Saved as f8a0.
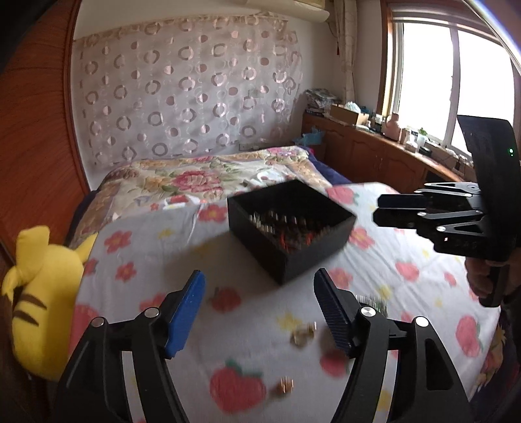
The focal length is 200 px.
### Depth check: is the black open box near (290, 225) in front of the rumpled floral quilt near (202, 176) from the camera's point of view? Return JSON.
{"value": true}

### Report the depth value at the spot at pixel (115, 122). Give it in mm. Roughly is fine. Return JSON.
{"value_mm": 1364}

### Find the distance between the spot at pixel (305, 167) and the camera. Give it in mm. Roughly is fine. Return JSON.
{"value_mm": 1187}

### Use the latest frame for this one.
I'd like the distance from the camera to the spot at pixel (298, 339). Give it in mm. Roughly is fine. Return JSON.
{"value_mm": 170}

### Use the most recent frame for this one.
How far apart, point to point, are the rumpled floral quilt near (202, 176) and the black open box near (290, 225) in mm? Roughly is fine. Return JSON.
{"value_mm": 913}

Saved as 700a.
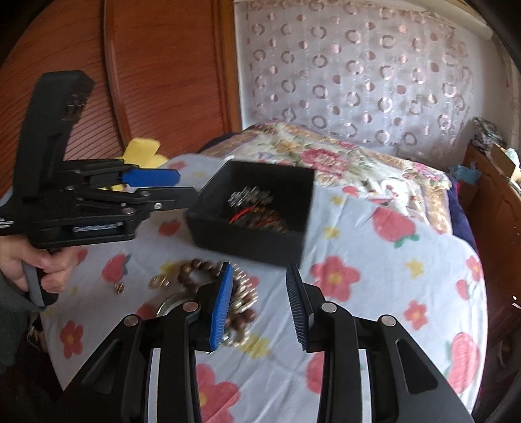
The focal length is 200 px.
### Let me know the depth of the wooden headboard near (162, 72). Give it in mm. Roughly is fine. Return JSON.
{"value_mm": 685}

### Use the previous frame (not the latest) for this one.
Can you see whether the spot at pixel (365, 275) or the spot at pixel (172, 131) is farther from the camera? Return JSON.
{"value": "spot at pixel (172, 131)"}

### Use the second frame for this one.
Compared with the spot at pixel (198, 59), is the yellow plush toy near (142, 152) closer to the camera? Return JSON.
{"value": true}

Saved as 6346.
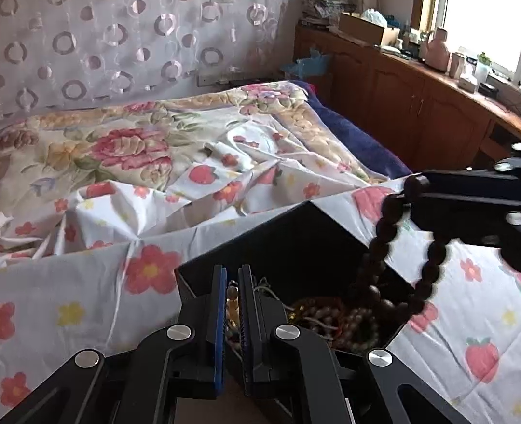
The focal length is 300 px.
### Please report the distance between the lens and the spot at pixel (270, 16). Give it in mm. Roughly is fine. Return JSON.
{"value_mm": 1725}

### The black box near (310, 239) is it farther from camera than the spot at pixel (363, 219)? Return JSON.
{"value": false}

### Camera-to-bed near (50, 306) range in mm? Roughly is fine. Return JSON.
{"value_mm": 204}

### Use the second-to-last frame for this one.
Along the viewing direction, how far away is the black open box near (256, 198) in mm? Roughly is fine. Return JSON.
{"value_mm": 292}

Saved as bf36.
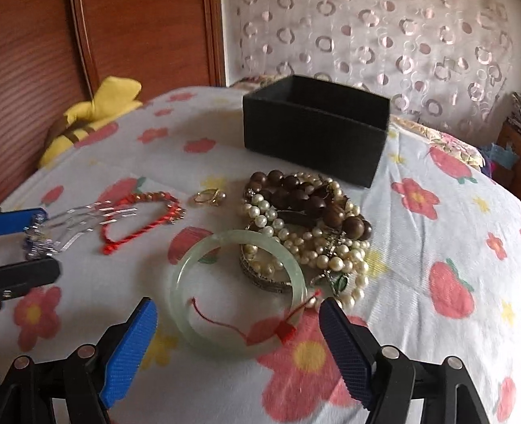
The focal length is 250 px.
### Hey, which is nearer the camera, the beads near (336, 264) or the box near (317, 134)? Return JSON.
{"value": "beads"}

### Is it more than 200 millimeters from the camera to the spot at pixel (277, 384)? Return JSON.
{"value": false}

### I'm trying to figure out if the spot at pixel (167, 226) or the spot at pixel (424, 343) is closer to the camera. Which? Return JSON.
{"value": "spot at pixel (424, 343)"}

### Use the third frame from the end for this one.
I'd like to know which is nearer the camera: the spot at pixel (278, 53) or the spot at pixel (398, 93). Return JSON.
{"value": "spot at pixel (398, 93)"}

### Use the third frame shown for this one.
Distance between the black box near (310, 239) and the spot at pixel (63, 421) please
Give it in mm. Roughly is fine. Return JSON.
{"value_mm": 229}

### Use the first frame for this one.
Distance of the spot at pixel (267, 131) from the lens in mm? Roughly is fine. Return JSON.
{"value_mm": 2010}

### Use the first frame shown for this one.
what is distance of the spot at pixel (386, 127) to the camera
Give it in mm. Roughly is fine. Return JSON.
{"value_mm": 1348}

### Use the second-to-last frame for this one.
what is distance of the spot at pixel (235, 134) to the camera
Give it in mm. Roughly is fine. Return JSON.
{"value_mm": 983}

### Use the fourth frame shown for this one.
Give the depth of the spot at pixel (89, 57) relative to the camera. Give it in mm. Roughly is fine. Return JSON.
{"value_mm": 553}

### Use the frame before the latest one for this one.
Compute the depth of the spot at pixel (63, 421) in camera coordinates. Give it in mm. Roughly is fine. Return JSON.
{"value_mm": 40}

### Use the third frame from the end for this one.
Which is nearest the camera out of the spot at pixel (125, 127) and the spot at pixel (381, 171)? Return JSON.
{"value": "spot at pixel (125, 127)"}

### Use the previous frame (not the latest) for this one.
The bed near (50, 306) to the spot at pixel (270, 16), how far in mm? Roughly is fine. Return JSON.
{"value_mm": 2101}

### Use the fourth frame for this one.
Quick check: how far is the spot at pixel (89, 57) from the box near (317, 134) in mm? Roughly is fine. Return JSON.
{"value_mm": 831}

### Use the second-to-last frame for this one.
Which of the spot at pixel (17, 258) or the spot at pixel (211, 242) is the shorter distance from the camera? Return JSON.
{"value": "spot at pixel (211, 242)"}

